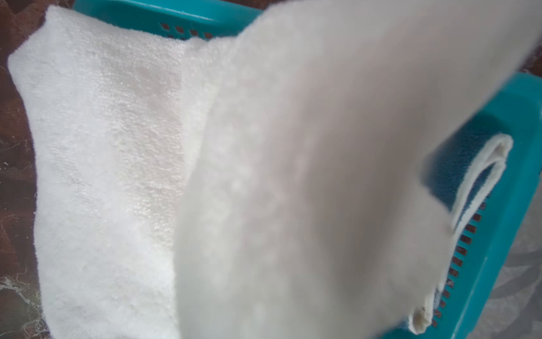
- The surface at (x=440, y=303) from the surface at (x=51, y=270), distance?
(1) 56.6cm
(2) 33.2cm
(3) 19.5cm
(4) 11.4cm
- 2
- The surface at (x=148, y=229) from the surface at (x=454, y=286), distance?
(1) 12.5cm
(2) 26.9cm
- 2
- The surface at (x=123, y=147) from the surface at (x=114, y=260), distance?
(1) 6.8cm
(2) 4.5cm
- 1
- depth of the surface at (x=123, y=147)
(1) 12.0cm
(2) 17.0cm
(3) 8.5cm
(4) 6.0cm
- 1
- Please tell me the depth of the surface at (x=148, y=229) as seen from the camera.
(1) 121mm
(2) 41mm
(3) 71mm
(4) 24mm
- 1
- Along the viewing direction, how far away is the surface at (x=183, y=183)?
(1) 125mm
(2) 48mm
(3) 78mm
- 1
